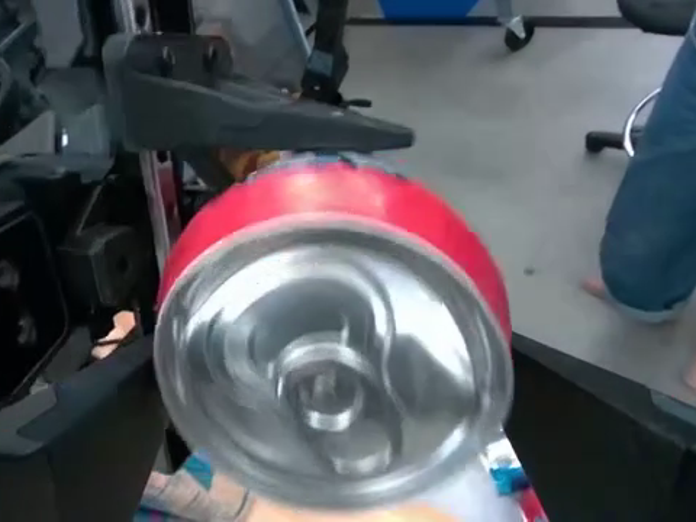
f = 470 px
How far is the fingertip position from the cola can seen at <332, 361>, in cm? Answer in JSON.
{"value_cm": 3.0}

